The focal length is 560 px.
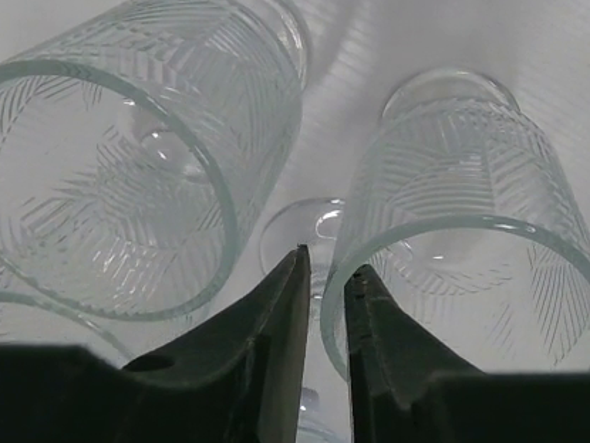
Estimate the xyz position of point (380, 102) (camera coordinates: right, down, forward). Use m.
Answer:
(0.034, -0.047, 0.217)

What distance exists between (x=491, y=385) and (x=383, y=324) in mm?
66

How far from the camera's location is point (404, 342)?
89 mm

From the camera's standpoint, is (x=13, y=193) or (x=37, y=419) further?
(x=13, y=193)

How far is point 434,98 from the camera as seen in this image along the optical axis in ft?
0.684

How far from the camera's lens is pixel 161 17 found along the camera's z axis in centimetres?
13.9

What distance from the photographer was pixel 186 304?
0.139 meters

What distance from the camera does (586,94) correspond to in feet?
0.649

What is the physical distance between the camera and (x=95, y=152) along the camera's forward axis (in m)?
0.175

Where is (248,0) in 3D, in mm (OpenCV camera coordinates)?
(-17, -81, 203)

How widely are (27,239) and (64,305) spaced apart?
1.9cm

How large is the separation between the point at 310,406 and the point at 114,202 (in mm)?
207

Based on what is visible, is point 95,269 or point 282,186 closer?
point 95,269

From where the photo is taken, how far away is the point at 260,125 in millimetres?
143

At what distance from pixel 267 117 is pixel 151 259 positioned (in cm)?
5.1

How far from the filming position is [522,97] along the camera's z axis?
20.4 centimetres

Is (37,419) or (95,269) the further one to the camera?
(95,269)
